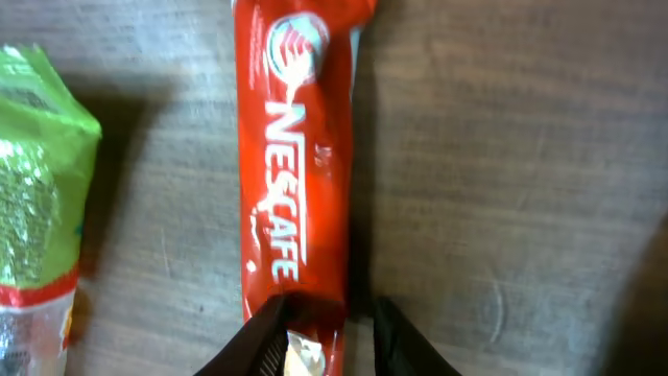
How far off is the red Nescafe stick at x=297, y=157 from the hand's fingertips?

45 mm

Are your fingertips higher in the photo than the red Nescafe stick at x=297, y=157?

no

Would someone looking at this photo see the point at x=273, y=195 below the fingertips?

no

